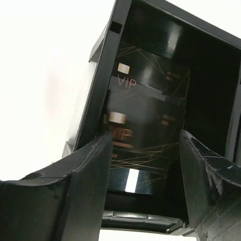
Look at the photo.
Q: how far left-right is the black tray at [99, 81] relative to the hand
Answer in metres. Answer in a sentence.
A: To line the gripper up with the black tray at [99, 81], it needs to move 0.029 m left.
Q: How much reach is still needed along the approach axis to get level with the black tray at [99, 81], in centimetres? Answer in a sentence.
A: In the gripper's forward direction, the gap from the tips to the black tray at [99, 81] measures 2.0 cm.
